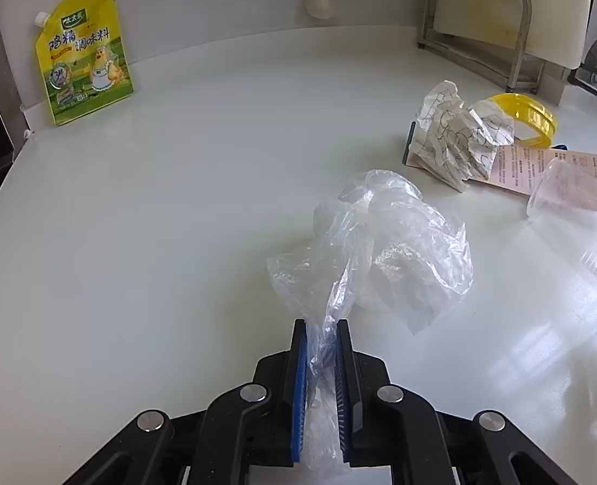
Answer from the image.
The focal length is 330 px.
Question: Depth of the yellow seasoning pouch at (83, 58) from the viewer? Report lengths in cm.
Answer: approx. 31.8 centimetres

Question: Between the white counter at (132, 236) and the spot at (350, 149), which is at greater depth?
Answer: the spot at (350, 149)

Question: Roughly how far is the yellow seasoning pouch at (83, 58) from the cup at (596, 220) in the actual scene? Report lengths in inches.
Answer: approx. 23.2 inches

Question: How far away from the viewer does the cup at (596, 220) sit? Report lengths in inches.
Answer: approx. 7.5 inches

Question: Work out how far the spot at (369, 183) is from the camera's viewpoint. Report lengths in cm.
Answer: approx. 14.3 centimetres

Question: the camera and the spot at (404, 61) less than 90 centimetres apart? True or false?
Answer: true

